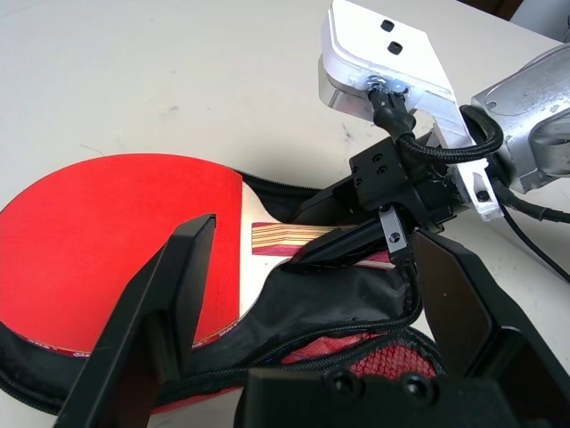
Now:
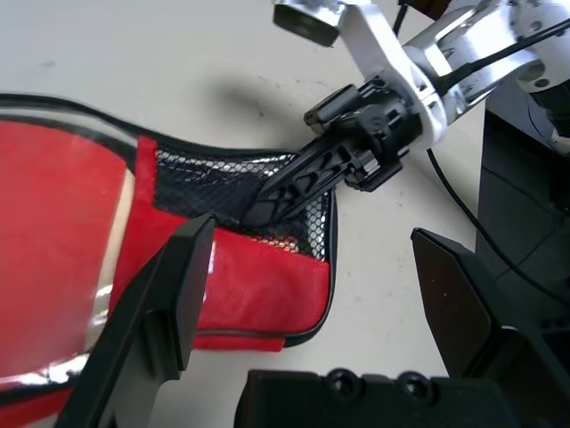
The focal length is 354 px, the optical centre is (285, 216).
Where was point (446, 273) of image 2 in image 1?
on the gripper
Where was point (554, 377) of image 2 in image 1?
on the gripper
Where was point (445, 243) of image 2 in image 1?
on the gripper
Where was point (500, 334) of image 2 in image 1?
on the gripper
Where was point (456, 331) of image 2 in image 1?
on the gripper
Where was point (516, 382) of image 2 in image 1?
on the gripper
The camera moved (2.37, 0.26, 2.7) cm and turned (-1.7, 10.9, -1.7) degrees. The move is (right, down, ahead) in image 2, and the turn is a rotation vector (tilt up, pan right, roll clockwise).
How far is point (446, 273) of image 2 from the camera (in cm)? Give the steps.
In image 1: it moves with the camera, so can't triangulate
Depth by eye ≈ 10.2 cm
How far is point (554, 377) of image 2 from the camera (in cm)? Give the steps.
In image 1: it moves with the camera, so can't triangulate
Depth by eye ≈ 6.9 cm
